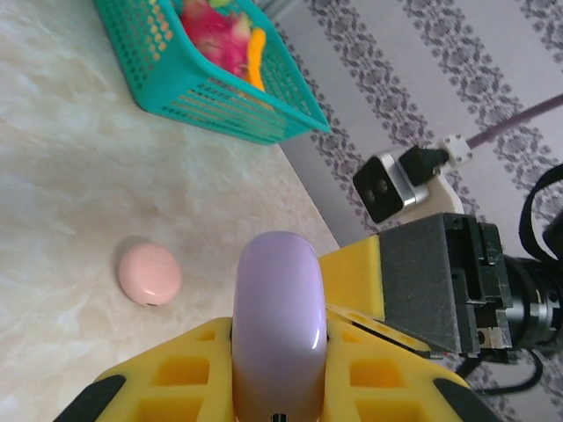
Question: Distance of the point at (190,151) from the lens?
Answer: 41.1 cm

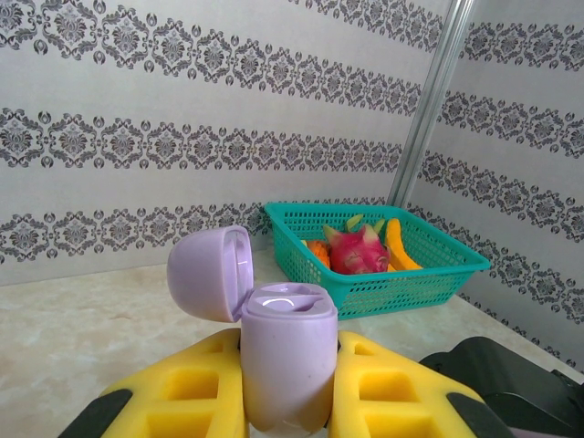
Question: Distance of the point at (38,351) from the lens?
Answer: 39.8 cm

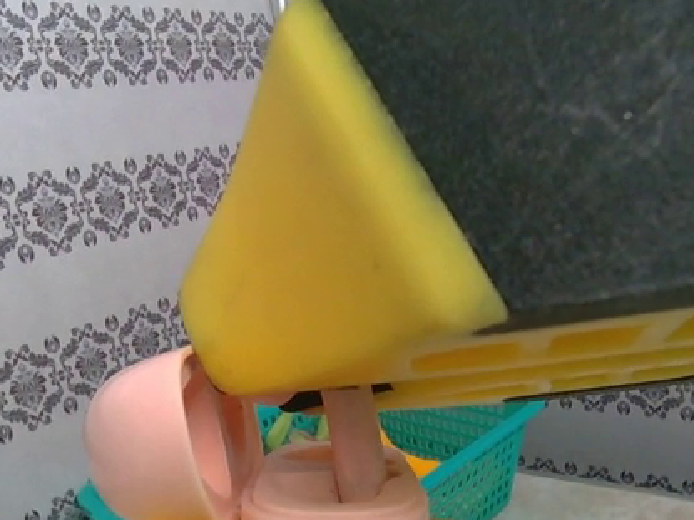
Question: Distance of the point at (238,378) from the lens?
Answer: 7.1 cm

